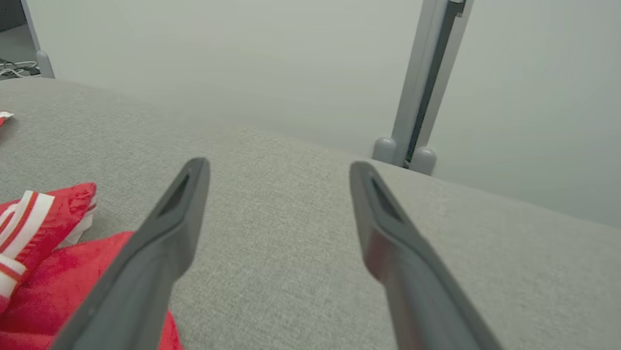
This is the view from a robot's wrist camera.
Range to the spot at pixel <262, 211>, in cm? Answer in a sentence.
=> The z-distance from the camera to the spot at pixel <262, 211> is 29.5 cm.
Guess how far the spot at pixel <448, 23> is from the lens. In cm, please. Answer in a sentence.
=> The spot at pixel <448, 23> is at a depth of 53.5 cm.
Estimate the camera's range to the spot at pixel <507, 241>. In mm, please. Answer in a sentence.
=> The spot at pixel <507, 241> is at a depth of 303 mm.
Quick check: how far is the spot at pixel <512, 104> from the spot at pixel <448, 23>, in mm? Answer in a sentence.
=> The spot at pixel <512, 104> and the spot at pixel <448, 23> are 157 mm apart.
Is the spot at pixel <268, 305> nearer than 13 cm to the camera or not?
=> No.
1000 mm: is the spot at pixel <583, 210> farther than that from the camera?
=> No.
